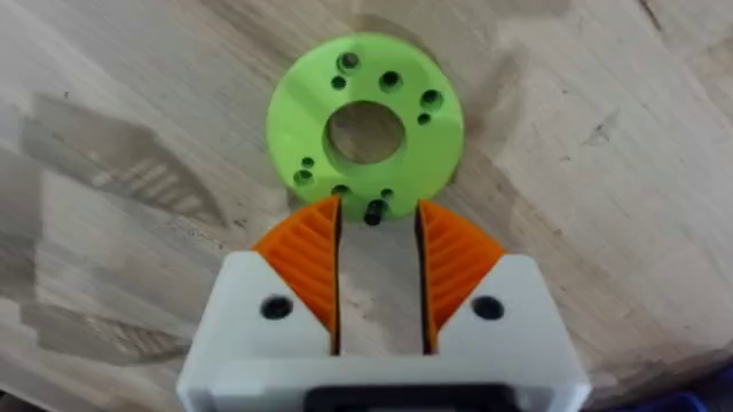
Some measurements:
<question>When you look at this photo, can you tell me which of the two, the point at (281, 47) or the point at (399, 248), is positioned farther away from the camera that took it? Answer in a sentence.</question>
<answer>Between the point at (399, 248) and the point at (281, 47), the one that lies farther from the camera is the point at (399, 248).</answer>
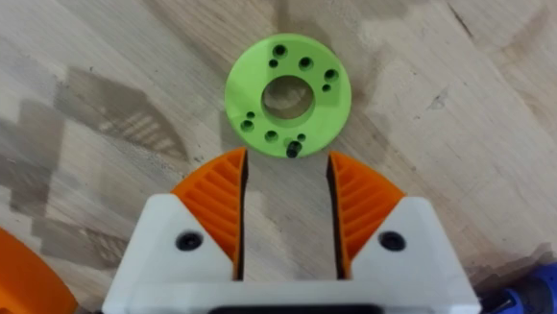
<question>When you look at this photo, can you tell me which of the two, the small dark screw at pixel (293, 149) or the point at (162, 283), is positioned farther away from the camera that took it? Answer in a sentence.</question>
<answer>Between the point at (162, 283) and the small dark screw at pixel (293, 149), the one that lies farther from the camera is the small dark screw at pixel (293, 149).</answer>
